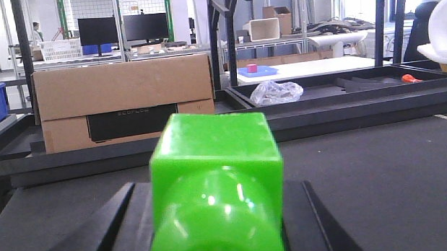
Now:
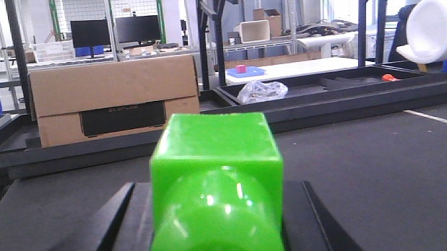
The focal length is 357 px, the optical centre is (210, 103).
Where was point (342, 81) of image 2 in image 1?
[360, 81]
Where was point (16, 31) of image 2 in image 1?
[23, 29]
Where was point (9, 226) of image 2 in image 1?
[10, 243]
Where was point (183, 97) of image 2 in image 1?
[197, 99]
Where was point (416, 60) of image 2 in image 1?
[438, 60]
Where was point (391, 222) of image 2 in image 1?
[439, 246]
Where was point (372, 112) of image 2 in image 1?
[400, 116]
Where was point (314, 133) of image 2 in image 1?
[338, 139]
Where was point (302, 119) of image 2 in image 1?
[324, 123]
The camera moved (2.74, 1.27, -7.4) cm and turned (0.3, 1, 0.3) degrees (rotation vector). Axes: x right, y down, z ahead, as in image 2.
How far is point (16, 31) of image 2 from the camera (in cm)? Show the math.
Same point in image 1: (23, 29)
Lens distortion: small
Without the rotation = (23, 29) rotated by (-0.3, -1, -0.3) degrees = (15, 31)
Disparity in x = 15 - 16 = -1 px, too small to triangulate
Estimated depth ≈ 177.3 cm
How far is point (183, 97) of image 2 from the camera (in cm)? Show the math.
Same point in image 1: (197, 99)
Lens distortion: small
Without the rotation = (197, 99) rotated by (-0.3, -1, -0.3) degrees = (191, 101)
Disparity in x = 191 - 183 = 8 px, too small to triangulate
Estimated depth ≈ 105.3 cm
